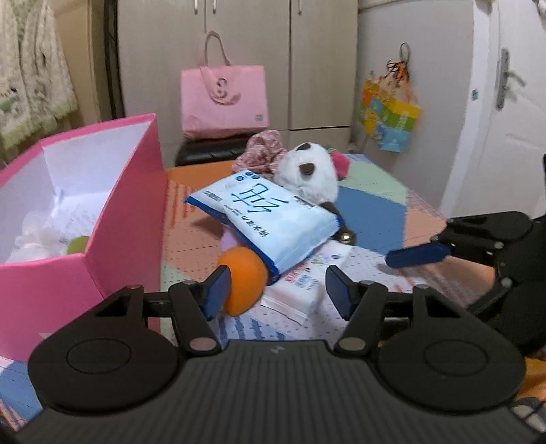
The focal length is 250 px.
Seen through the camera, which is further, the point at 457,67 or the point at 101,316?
the point at 457,67

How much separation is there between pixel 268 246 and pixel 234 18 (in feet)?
3.249

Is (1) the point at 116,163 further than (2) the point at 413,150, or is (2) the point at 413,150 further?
(2) the point at 413,150

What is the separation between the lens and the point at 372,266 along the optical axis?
22.9cm

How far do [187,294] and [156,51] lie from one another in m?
1.009

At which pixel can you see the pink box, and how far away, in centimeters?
(112,191), 12.2 centimeters

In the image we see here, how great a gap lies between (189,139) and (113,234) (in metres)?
0.887

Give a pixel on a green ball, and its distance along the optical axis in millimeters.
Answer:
(76, 244), 189 millimeters

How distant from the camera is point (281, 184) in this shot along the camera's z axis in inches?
11.18

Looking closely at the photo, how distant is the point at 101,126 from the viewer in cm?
28.0

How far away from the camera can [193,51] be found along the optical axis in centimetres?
80.6

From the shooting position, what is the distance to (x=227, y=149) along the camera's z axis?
0.866 m

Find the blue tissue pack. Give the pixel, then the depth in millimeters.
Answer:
[266, 219], 202 millimeters

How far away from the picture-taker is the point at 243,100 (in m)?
0.862

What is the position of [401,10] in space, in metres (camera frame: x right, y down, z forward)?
(0.495, -0.783, 0.669)

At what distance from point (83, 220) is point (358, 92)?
1.217 m

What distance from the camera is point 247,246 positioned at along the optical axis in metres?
0.193

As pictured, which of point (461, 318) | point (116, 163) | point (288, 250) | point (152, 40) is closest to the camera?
point (461, 318)

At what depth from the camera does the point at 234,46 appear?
84.5 centimetres

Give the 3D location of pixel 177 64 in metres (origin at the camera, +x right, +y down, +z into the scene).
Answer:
(-0.374, -0.560, 0.813)
